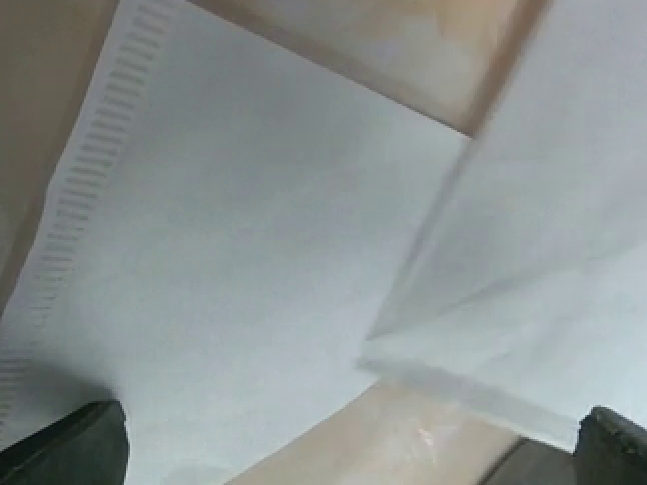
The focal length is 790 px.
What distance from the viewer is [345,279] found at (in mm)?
167

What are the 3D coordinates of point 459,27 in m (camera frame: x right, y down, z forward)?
(0.025, -0.039, 0.146)

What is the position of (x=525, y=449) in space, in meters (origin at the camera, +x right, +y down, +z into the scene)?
(0.071, 0.073, 0.268)

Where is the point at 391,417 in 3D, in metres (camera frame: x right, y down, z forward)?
(0.019, 0.048, 0.210)

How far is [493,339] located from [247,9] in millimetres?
127

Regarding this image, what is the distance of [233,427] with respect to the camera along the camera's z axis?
17.3cm

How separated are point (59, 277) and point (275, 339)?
5.2 cm

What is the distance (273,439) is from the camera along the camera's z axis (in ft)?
0.606

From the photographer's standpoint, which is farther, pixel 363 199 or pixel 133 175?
pixel 363 199

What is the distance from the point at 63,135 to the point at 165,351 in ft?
0.164

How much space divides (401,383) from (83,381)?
9.0 cm

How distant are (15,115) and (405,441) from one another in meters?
0.151

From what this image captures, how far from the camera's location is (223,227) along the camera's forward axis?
0.460 ft

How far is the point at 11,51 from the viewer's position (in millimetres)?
105

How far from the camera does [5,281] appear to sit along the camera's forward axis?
122 millimetres

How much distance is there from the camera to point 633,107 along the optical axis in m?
0.193

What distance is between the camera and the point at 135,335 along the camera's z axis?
0.142 metres

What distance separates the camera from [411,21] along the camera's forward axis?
0.139 metres

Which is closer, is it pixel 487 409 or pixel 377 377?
pixel 377 377

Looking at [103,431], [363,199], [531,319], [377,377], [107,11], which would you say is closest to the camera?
[107,11]

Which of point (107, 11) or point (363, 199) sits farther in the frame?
point (363, 199)

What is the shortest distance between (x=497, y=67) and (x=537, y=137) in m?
0.026

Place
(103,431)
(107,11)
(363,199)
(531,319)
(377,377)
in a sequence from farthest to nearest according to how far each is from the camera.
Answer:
1. (531,319)
2. (377,377)
3. (363,199)
4. (103,431)
5. (107,11)
